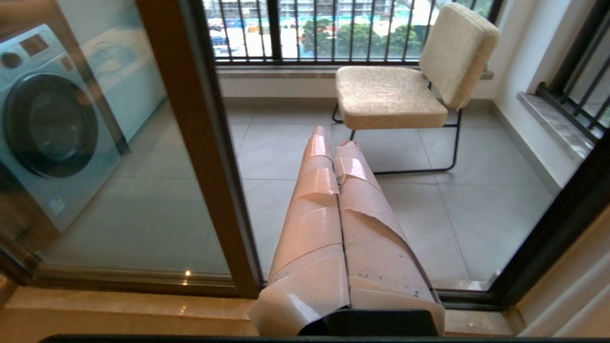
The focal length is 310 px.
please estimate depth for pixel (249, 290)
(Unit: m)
approximately 1.22 meters
